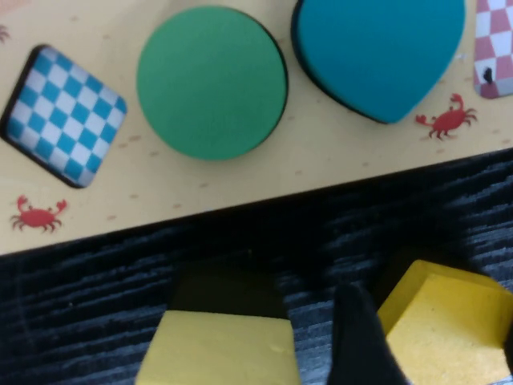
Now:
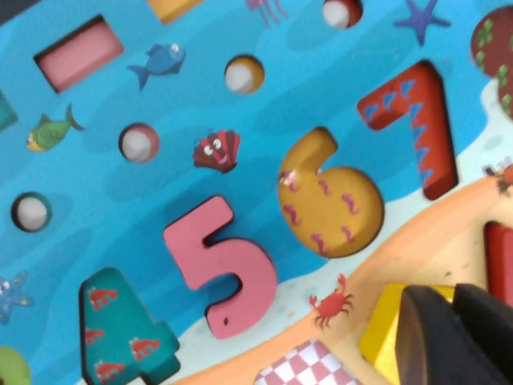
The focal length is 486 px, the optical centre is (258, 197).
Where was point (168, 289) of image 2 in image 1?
out of view
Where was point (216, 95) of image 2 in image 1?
out of view
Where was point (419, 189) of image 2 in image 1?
out of view
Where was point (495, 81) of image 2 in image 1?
out of view
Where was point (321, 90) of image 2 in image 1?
out of view
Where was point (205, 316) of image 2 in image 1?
out of view
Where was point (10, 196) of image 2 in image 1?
out of view
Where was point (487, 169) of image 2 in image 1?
out of view
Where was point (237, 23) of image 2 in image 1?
out of view
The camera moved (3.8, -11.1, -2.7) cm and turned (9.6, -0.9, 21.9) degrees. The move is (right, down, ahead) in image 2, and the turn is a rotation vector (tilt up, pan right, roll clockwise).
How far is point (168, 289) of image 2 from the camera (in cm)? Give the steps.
Same point in image 1: out of view, so can't triangulate
Depth ≈ 15.6 cm
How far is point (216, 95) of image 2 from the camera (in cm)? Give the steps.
Same point in image 1: out of view, so can't triangulate
Depth ≈ 15.8 cm
